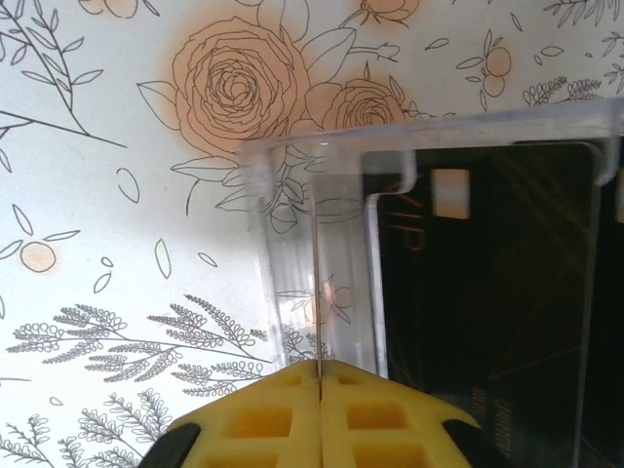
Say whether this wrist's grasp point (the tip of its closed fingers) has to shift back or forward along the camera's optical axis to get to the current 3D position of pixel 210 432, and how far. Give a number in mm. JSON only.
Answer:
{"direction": "back", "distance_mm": 32}

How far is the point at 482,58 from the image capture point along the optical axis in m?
0.130

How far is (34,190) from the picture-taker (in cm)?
10.8

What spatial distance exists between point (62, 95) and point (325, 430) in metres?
0.109

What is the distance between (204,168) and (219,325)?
53 mm

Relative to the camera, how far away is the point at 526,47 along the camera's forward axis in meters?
0.133

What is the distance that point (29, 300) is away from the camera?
0.114 meters

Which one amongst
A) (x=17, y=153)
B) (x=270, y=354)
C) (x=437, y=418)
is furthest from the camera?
(x=270, y=354)

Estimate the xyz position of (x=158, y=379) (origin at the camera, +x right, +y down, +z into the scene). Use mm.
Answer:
(-53, 50, 129)

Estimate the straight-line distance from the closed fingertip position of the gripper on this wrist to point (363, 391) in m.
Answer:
0.022

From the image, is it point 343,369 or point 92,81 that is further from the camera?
point 92,81

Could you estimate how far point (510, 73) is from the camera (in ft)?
0.439

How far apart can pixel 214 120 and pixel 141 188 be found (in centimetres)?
3.0

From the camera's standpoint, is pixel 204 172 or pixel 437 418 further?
pixel 204 172

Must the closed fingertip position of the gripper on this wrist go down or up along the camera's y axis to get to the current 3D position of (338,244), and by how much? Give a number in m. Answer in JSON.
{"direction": "up", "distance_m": 0.032}

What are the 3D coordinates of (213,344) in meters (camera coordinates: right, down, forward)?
(-0.035, 0.038, 0.131)

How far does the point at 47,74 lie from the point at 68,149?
0.020m

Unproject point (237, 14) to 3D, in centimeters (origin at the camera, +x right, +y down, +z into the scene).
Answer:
(-2.2, -6.4, 11.0)

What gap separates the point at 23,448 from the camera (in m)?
0.124

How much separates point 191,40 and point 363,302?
97mm

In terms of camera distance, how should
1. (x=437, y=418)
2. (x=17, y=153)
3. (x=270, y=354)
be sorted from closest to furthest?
(x=437, y=418), (x=17, y=153), (x=270, y=354)

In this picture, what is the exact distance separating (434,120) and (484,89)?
2.3 centimetres

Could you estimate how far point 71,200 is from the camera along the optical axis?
4.35 inches

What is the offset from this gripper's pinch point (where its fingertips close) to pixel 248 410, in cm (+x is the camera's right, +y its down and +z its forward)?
(-1.4, -0.2, -2.2)

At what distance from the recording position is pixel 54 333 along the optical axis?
11.8 cm

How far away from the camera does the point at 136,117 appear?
0.110m

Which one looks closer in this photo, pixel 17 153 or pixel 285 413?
pixel 285 413
